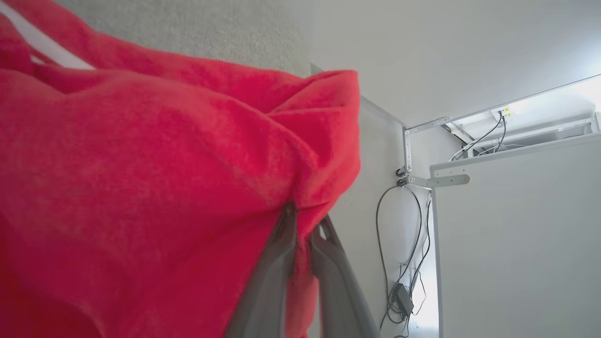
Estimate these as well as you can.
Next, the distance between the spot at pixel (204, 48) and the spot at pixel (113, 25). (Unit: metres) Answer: 0.063
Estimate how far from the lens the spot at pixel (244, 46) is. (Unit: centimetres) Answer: 22.6
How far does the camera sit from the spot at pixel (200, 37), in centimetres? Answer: 19.0
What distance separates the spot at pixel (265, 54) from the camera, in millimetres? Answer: 246
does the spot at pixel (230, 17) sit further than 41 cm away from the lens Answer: No
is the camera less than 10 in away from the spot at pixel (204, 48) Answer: Yes
